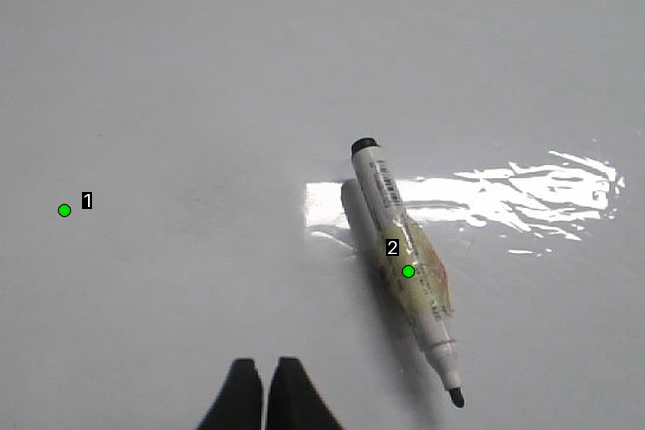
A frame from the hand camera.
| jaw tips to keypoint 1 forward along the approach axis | 190 mm |
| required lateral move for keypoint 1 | left |
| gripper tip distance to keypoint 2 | 160 mm |
